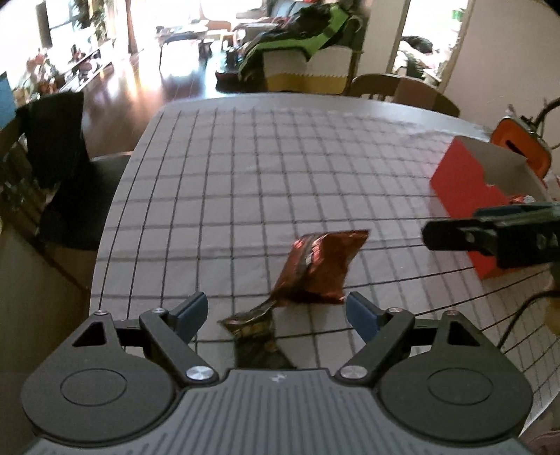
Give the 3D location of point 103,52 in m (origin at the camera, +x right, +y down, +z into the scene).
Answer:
(-2.475, -2.551, 2.415)

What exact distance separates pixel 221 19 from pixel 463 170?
183.10 inches

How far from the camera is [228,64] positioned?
2.282 metres

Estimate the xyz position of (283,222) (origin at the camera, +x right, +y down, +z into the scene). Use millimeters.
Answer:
(7, -13, 333)

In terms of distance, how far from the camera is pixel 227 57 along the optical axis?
230.6cm

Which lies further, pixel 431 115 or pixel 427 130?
pixel 431 115

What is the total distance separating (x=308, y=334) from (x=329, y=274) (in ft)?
0.217

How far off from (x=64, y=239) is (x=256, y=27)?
2.411m

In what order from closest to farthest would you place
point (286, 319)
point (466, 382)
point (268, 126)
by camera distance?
1. point (466, 382)
2. point (286, 319)
3. point (268, 126)

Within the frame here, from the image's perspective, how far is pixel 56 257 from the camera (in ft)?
2.573

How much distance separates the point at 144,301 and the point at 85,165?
35.60 inches

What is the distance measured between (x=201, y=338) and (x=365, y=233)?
193 millimetres

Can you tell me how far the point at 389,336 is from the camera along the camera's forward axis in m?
0.075

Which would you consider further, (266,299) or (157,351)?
(266,299)

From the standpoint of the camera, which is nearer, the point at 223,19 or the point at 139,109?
the point at 139,109

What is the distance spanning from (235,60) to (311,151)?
2.528 meters

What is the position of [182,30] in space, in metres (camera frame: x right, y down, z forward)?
(-1.174, -2.478, 2.359)

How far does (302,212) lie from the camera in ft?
1.130

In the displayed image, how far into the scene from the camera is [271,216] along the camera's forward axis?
0.335 meters

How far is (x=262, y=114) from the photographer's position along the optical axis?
1.620ft

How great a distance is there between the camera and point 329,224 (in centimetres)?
33.6

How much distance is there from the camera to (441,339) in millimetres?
67

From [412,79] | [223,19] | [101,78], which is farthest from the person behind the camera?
[223,19]
